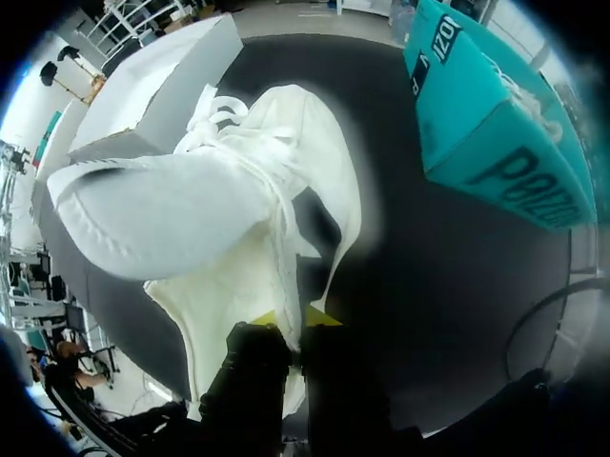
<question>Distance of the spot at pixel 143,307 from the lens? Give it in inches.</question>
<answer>9 in.</answer>
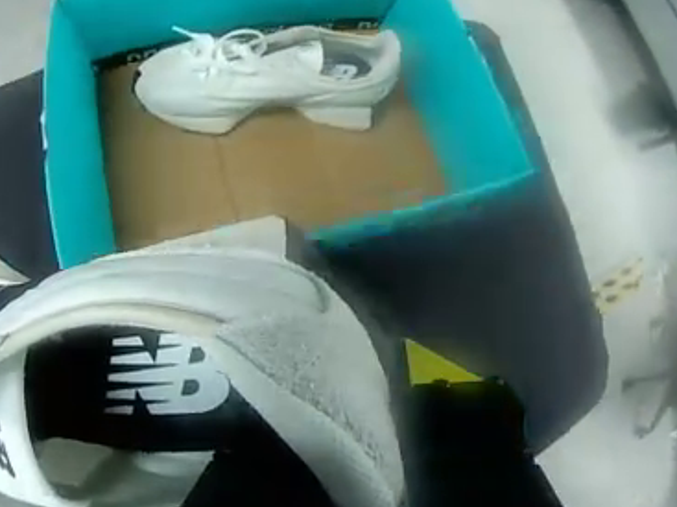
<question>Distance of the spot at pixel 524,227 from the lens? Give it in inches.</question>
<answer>20 in.</answer>
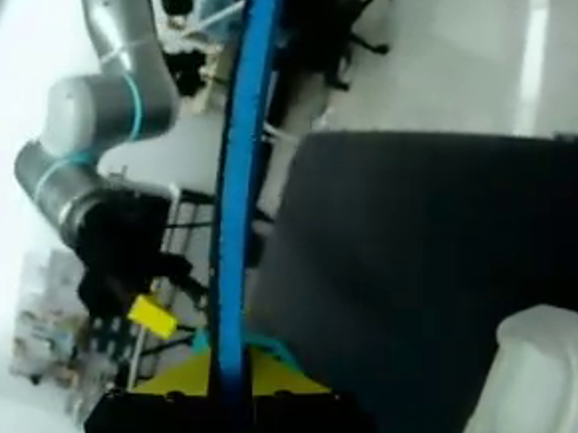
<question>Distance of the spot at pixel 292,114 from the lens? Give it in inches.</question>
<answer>121 in.</answer>
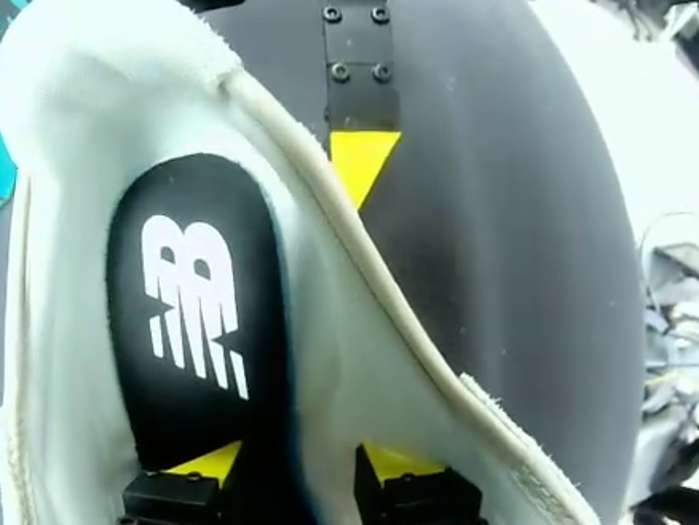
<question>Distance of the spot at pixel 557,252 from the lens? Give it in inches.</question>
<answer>6 in.</answer>
